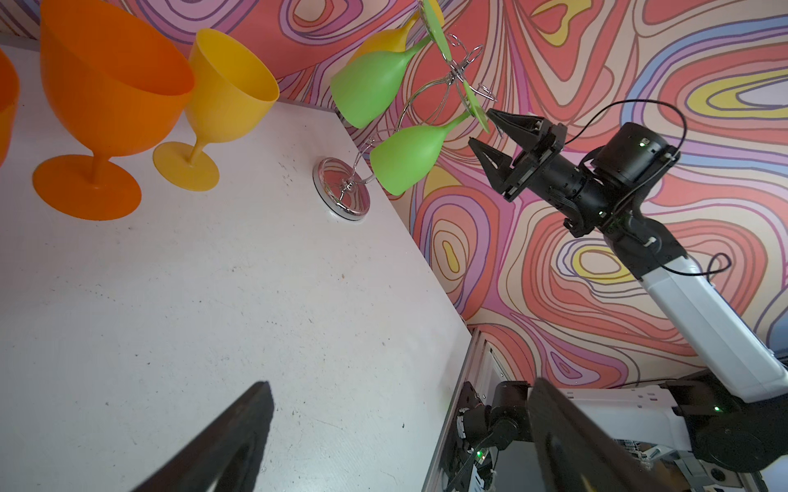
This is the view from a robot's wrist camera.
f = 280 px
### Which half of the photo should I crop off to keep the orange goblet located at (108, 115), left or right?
right

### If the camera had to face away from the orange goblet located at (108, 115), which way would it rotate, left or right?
right

